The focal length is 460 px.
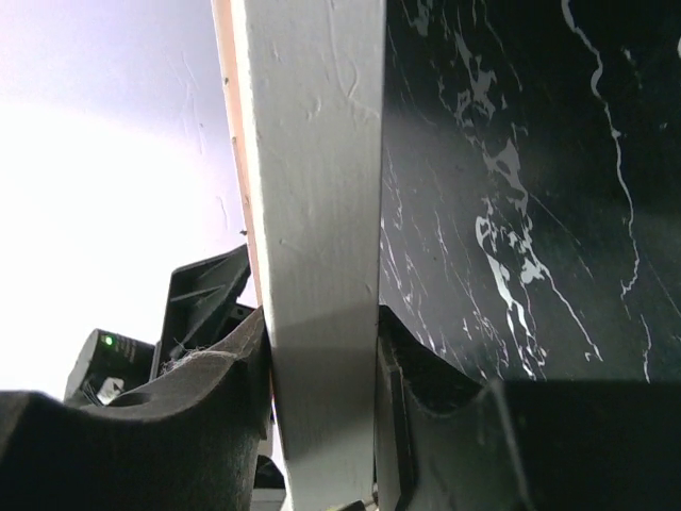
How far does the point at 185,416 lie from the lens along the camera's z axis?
0.063 metres

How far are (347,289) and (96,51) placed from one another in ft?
2.586

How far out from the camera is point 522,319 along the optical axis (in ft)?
0.768

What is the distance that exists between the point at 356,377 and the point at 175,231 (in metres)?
0.710

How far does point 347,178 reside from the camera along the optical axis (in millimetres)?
93

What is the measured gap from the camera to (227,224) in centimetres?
78.2

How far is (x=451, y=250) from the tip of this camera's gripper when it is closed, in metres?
0.162

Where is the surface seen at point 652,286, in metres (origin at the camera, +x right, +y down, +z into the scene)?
(0.099, 0.010, 0.144)

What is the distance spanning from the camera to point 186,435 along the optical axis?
0.205ft

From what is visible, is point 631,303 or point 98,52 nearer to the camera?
point 631,303

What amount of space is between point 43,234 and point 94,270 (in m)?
0.093

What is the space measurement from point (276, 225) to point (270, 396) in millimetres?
55

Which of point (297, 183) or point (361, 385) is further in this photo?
point (361, 385)

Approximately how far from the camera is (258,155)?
0.089 metres

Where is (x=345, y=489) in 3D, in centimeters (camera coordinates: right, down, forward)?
(0.1, 6.9, 13.6)

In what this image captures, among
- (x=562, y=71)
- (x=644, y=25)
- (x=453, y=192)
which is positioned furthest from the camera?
(x=453, y=192)

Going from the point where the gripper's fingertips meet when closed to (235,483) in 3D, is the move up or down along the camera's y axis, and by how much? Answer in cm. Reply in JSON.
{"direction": "down", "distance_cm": 2.5}

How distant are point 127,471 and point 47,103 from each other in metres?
0.825

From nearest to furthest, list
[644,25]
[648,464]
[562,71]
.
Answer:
1. [648,464]
2. [644,25]
3. [562,71]

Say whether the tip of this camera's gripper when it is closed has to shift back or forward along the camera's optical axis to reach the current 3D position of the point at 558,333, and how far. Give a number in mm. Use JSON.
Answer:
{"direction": "forward", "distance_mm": 58}

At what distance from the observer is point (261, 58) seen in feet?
0.263

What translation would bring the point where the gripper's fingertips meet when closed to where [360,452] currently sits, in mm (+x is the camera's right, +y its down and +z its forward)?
(11, 37, -19)

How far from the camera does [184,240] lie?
0.771 meters

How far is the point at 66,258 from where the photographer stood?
2.422 feet

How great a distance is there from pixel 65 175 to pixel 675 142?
80.5 cm

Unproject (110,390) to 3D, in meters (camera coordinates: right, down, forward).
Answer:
(-0.177, 0.103, 0.354)

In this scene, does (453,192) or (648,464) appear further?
(453,192)
